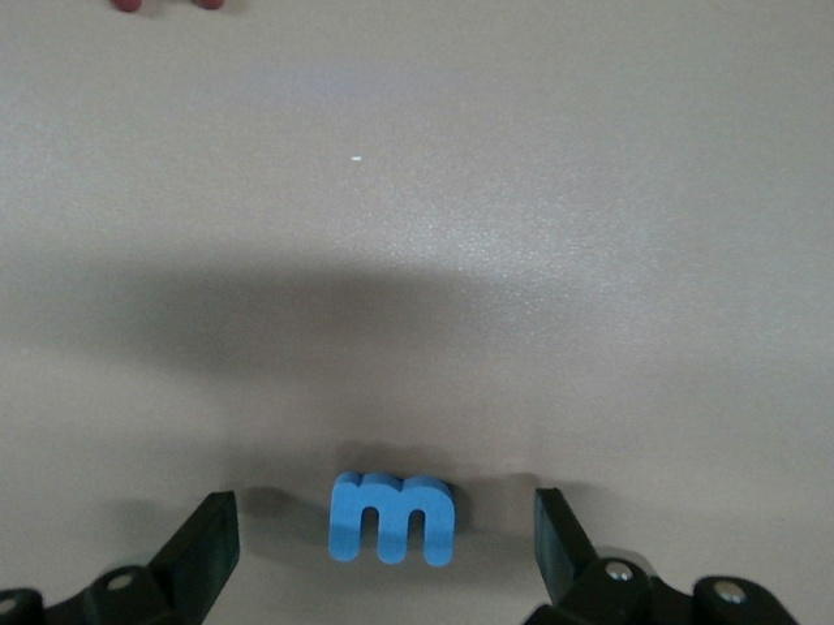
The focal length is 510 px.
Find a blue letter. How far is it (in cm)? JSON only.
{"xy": [390, 517], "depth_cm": 14.1}
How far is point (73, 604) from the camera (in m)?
0.103
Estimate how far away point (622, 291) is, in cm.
14.9
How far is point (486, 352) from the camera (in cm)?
14.8
